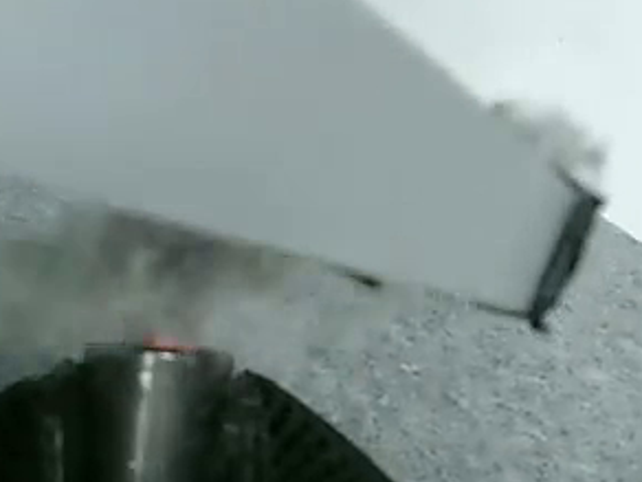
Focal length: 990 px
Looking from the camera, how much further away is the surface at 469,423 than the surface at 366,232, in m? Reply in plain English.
0.287 metres more distance.
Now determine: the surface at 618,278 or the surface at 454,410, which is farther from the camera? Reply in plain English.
My answer is the surface at 618,278.
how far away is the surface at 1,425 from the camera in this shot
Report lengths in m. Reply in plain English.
It's 0.109 metres away.
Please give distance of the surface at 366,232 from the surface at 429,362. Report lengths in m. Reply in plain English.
roughly 0.314 metres
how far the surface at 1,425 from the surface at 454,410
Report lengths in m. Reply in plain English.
It comes to 0.271 metres.
